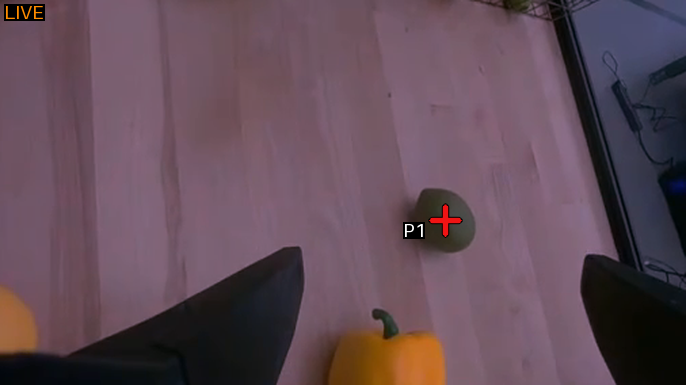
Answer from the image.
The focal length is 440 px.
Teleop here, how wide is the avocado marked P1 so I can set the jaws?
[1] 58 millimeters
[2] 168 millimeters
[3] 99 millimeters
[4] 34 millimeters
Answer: 1
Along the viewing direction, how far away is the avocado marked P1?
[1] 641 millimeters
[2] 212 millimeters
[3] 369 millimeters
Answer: 3
